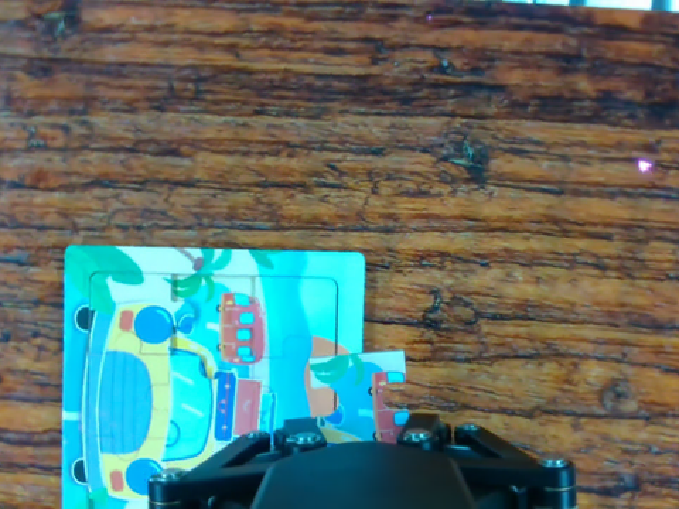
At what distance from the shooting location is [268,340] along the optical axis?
1.041 feet

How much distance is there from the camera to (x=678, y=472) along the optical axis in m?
0.305

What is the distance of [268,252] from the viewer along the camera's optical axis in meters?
0.317

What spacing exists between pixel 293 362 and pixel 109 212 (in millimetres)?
120

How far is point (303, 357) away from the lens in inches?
12.43

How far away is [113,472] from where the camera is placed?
1.063 feet

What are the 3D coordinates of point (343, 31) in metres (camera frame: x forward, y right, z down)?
(0.318, 0.002, -0.110)

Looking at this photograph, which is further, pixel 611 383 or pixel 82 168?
pixel 82 168

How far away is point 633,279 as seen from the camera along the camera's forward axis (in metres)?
0.307

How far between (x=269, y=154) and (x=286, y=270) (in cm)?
5.9

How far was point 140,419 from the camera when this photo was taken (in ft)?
1.058

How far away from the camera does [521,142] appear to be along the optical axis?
0.311 meters

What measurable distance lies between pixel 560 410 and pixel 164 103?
249 mm

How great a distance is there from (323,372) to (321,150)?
0.110 metres

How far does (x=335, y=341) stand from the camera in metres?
0.315

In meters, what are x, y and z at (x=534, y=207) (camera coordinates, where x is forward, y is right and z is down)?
(0.310, 0.095, -0.023)

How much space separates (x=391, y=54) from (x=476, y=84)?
0.145 feet

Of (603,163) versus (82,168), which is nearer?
(603,163)

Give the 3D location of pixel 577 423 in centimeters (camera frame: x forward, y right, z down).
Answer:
(30.9, 11.7, 8.3)

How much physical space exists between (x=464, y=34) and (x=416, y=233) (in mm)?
100

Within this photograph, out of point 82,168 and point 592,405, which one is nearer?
point 592,405
